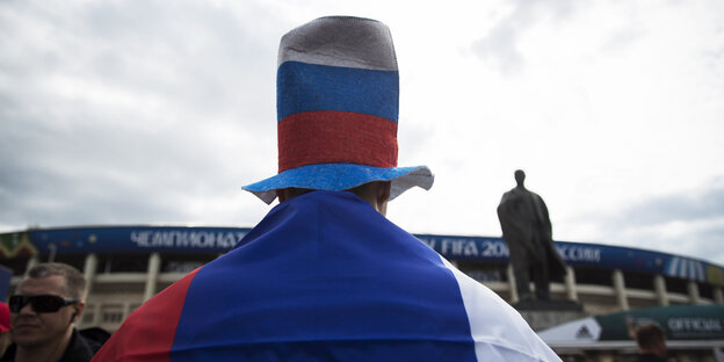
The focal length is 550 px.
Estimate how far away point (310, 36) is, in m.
0.990
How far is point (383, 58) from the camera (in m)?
0.995
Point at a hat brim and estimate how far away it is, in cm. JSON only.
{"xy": [341, 178], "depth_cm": 90.5}
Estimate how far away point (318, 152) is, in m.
0.937
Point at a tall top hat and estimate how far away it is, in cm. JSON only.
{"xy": [338, 109], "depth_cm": 94.9}
